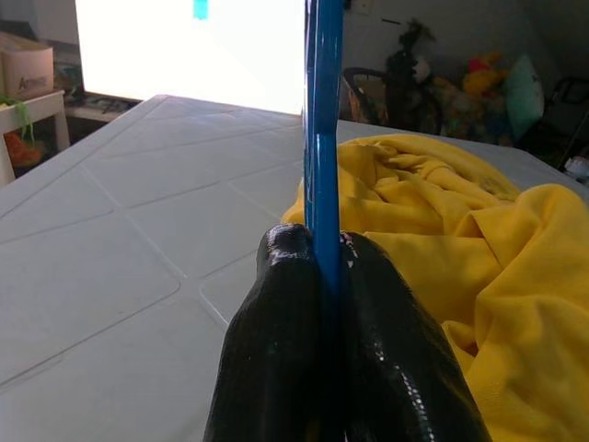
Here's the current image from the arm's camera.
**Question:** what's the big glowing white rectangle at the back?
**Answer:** it looks like a bright screen, maybe a monitor or tv.

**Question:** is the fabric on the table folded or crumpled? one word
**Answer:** crumpled

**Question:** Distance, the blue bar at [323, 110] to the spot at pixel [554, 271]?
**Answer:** about 14.5 cm

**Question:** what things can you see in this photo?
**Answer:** gripper fingers, blue stick, yellow cloth, table, bright screen, cardboard box, stuffed toys

